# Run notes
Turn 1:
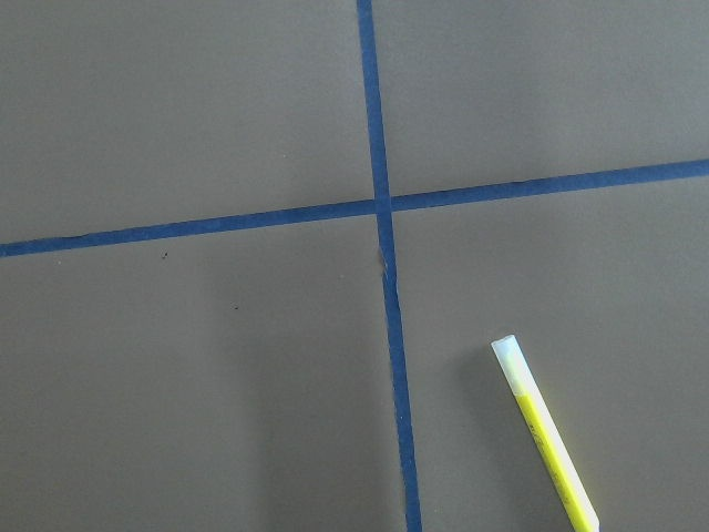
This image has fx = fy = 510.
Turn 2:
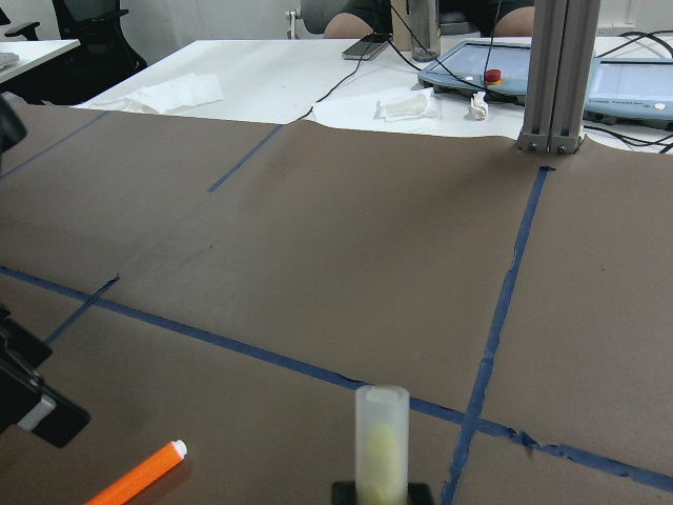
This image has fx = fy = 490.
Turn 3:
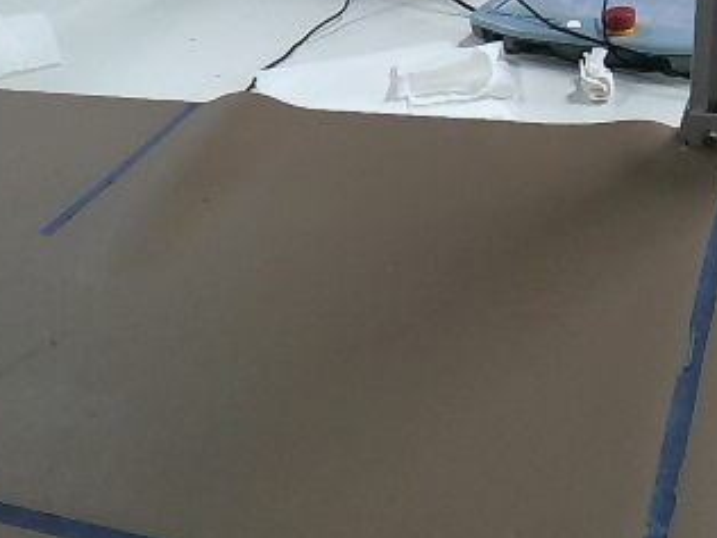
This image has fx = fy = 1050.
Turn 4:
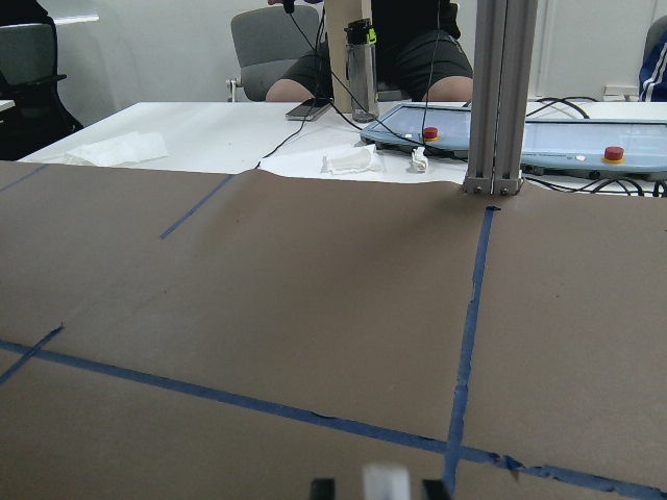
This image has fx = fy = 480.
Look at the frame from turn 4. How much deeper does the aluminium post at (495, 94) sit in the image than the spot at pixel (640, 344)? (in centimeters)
15.4
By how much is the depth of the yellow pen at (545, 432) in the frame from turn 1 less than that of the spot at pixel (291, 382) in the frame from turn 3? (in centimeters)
18.6
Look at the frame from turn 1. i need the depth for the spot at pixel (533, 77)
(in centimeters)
33.4
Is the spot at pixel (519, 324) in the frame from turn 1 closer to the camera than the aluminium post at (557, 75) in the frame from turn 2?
Yes
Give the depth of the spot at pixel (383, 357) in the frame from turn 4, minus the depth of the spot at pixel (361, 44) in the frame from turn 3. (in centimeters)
-74.2
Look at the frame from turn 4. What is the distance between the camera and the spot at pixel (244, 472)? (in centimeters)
33.8
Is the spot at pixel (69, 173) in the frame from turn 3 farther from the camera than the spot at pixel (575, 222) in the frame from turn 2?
Yes
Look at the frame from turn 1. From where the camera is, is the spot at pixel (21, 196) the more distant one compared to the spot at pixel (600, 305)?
Yes
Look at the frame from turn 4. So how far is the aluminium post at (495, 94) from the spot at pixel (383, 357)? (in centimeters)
33.4
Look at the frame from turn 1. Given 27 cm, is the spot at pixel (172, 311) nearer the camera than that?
No
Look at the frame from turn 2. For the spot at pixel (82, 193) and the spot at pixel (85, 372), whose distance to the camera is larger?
spot at pixel (82, 193)
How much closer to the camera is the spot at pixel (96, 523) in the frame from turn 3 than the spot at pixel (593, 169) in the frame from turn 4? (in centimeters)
37.9
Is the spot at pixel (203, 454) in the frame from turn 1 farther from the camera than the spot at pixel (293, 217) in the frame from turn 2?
No
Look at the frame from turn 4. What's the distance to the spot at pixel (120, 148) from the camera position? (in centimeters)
123.4
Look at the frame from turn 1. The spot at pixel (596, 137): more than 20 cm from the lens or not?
Yes
